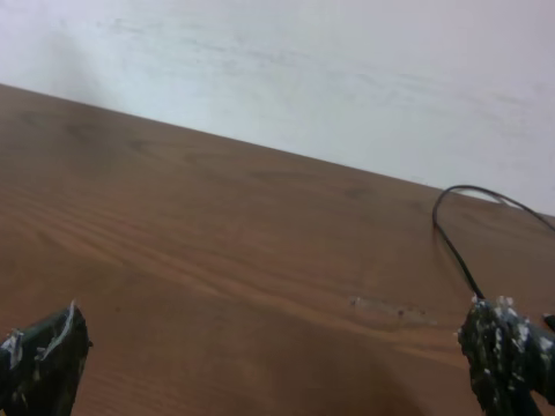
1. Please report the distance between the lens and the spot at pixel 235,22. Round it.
55 centimeters
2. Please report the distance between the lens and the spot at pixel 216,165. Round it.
55 centimeters
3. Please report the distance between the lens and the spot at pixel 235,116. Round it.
62 centimeters
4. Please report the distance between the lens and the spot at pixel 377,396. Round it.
28 centimeters
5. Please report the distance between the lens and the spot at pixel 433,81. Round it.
54 centimeters
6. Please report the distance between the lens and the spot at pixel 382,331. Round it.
33 centimeters
